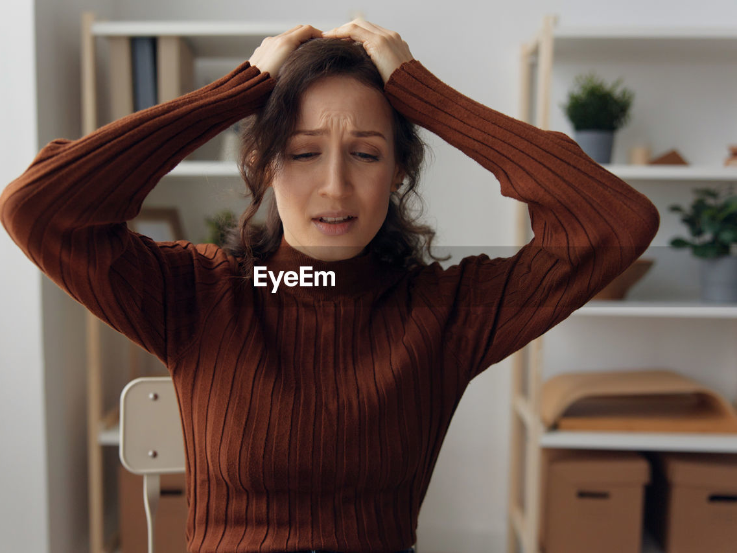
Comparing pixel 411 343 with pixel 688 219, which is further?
pixel 688 219

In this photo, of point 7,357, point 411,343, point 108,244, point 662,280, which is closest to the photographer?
point 108,244

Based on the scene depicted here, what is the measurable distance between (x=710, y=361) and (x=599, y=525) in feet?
2.09

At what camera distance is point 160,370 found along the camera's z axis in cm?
193

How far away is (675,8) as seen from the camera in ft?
6.02

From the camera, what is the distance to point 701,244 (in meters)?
1.63

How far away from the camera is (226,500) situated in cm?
78

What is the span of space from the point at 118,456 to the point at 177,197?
83 cm

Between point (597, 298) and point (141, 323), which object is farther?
point (597, 298)

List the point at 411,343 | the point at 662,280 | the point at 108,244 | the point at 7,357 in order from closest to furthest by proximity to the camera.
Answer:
the point at 108,244
the point at 411,343
the point at 7,357
the point at 662,280

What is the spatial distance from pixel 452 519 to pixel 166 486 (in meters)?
0.91

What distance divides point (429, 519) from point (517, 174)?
62.1 inches

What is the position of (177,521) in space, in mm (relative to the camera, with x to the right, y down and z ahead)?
(-520, 666, 1680)

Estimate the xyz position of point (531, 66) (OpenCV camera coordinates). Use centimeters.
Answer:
(48, -62, 185)

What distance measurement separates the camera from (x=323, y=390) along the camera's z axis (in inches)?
30.6

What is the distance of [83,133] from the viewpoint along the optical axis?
5.50 ft

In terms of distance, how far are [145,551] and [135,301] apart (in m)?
1.32

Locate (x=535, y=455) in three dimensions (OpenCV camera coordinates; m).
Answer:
(0.44, 0.47, 1.64)

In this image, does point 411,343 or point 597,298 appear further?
point 597,298

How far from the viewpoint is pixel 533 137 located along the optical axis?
735 mm

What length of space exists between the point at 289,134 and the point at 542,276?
0.35 meters

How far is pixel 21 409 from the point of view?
1.53 metres

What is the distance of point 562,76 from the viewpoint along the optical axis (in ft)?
6.07
